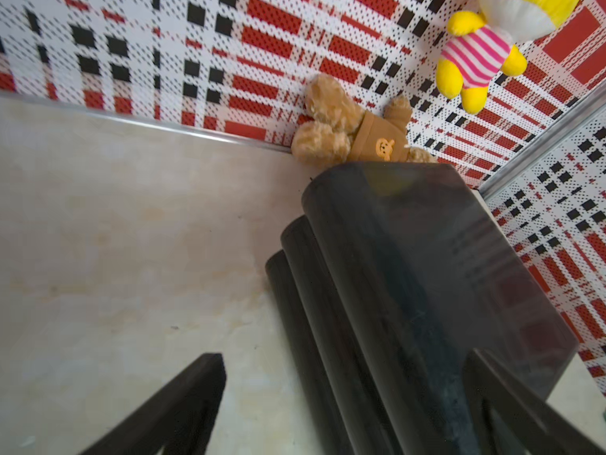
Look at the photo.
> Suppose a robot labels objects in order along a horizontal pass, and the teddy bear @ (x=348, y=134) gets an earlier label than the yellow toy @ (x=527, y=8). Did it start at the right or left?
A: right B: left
B: left
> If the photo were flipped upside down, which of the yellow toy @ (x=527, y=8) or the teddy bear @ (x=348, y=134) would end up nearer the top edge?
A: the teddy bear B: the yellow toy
A: the teddy bear
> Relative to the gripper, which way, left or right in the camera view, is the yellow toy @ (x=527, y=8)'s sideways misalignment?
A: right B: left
A: right
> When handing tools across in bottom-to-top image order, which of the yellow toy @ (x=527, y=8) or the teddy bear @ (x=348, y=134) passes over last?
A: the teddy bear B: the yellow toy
B: the yellow toy
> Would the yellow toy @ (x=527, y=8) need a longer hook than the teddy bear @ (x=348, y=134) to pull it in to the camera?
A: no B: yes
A: no
